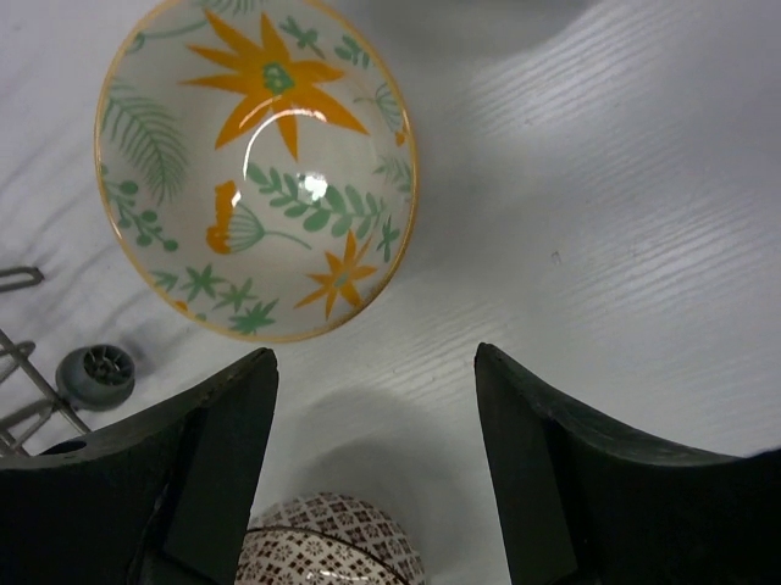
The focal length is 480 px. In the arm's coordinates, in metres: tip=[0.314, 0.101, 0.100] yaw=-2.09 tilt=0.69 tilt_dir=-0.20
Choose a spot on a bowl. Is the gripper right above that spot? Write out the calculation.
Bowl: pixel (256, 159)
Where the gripper would land: (422, 302)
Error right in the image: about -0.070 m
Error up in the image: about 0.065 m
Image right, in the arm's axes = (cos(yaw), sin(yaw)) = (cos(-2.09), sin(-2.09)) = (-0.496, -0.868)
Image up, in the arm's axes = (-sin(yaw), cos(yaw)) = (0.868, -0.496)
Move = error right * image right + error up * image up = -0.070 * (-0.496, -0.868) + 0.065 * (0.868, -0.496) = (0.091, 0.029) m
Goal = tip + move = (0.314, 0.101) + (0.091, 0.029) = (0.405, 0.130) m
Distance to move = sqrt(0.091^2 + 0.029^2) = 0.096 m
Lined up (within 0.02 m)? 0.096 >= 0.02, so no
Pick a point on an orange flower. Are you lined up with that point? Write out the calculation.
Orange flower: pixel (275, 84)
Where the gripper would land: (422, 302)
Error right in the image: about -0.056 m
Error up in the image: about 0.092 m
Image right, in the arm's axes = (cos(yaw), sin(yaw)) = (cos(-2.09), sin(-2.09)) = (-0.496, -0.868)
Image up, in the arm's axes = (-sin(yaw), cos(yaw)) = (0.868, -0.496)
Move = error right * image right + error up * image up = -0.056 * (-0.496, -0.868) + 0.092 * (0.868, -0.496) = (0.108, 0.003) m
Goal = tip + move = (0.314, 0.101) + (0.108, 0.003) = (0.422, 0.104) m
Distance to move = sqrt(0.108^2 + 0.003^2) = 0.108 m
Lined up (within 0.02 m)? 0.108 >= 0.02, so no
